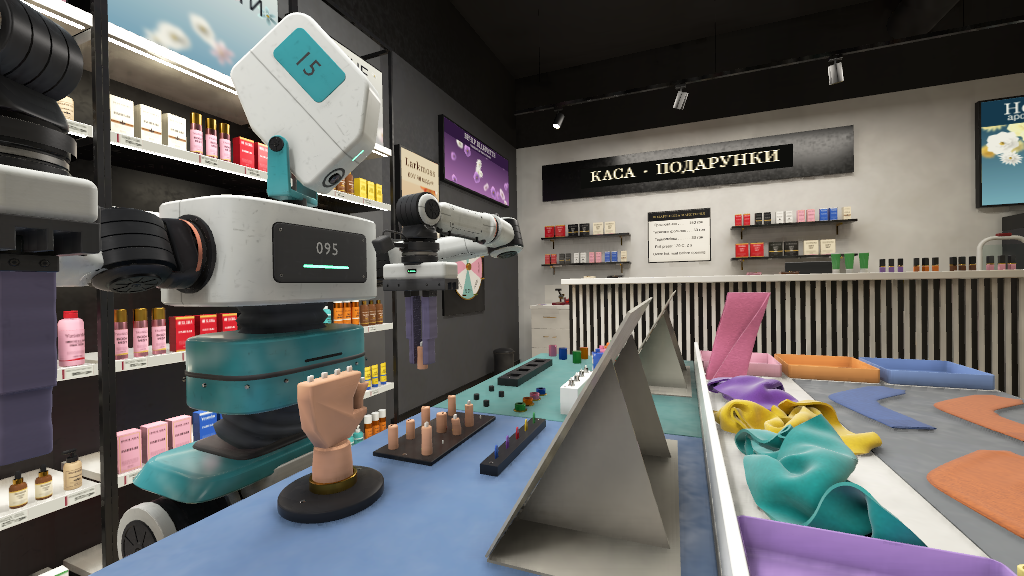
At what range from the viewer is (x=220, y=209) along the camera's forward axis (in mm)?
600

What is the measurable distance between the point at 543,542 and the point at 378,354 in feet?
9.806

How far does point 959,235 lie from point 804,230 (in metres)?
1.307

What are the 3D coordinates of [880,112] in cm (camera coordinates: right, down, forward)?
(389.2, -185.3, 439.2)

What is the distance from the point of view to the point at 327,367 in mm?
746

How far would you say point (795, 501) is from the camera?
49.6 cm

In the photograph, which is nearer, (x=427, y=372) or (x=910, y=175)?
(x=427, y=372)

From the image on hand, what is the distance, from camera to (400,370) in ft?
11.455

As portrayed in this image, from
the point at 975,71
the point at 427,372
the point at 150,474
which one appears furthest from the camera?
the point at 975,71

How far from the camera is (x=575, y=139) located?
564.6cm

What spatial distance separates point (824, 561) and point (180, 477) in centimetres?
87.7

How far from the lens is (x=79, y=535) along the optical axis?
161.5 cm

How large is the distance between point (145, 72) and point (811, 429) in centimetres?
243.3

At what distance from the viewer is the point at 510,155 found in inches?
227.44

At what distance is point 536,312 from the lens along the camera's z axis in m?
5.277

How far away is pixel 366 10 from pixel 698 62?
3918mm

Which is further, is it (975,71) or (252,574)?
(975,71)

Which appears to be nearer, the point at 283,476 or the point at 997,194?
the point at 283,476

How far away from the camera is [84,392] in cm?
163.3

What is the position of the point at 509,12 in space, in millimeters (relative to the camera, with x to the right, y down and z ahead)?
(-27, -2987, 4509)

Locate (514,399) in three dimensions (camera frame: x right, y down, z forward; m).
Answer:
(0.006, 0.284, 1.061)

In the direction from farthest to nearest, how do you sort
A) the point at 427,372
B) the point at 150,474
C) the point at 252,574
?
the point at 427,372, the point at 150,474, the point at 252,574

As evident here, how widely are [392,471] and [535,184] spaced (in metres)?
5.527
